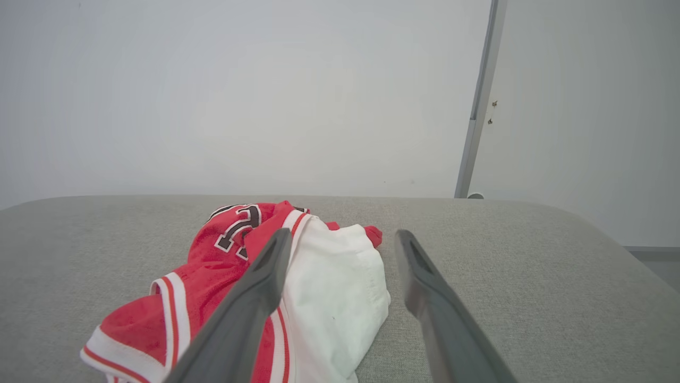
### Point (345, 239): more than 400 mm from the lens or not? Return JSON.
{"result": false}

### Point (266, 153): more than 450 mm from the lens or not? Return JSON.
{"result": true}

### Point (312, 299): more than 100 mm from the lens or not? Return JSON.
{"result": true}

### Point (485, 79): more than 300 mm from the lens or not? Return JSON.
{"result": true}

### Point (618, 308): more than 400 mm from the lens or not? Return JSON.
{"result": false}

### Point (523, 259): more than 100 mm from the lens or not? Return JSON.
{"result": true}

